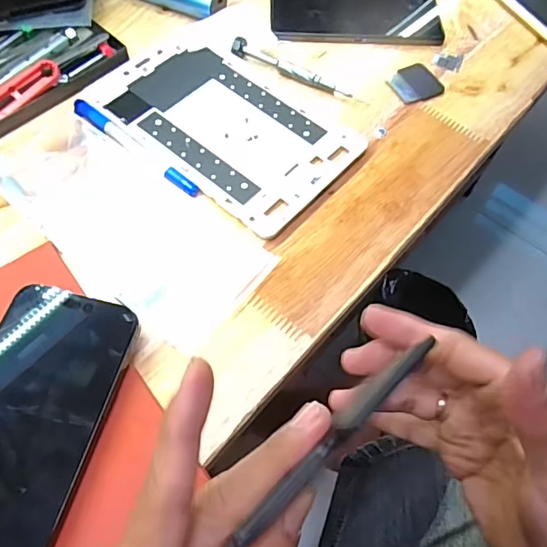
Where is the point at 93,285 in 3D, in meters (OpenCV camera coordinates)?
(-0.119, 0.008, 0.327)

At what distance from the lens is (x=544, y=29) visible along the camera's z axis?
460 millimetres

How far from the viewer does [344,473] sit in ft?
1.585

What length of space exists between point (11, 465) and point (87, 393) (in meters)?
0.050

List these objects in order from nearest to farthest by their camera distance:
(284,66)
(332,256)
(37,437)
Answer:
(37,437) < (332,256) < (284,66)

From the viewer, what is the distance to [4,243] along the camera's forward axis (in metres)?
0.337

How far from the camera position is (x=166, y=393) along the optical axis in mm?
299

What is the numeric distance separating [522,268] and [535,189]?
0.292 meters

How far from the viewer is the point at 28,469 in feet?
0.842

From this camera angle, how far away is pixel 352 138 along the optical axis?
0.392 meters

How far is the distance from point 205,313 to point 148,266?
0.053 meters

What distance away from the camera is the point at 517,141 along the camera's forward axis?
1242mm

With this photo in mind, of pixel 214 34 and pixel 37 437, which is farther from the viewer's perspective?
pixel 214 34

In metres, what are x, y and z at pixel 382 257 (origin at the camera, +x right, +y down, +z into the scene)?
(0.077, -0.011, 0.349)

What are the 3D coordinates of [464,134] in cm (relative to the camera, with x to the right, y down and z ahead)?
(15.6, -11.4, 40.5)

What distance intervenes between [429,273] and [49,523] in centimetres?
101.7

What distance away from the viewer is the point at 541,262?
3.667 feet

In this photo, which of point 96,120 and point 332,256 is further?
point 96,120

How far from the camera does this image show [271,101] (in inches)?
16.08

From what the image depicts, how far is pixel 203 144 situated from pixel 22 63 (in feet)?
0.542

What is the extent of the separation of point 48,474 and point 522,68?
482mm

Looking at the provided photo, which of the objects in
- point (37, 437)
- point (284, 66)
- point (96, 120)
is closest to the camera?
point (37, 437)

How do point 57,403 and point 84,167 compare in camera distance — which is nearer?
point 57,403
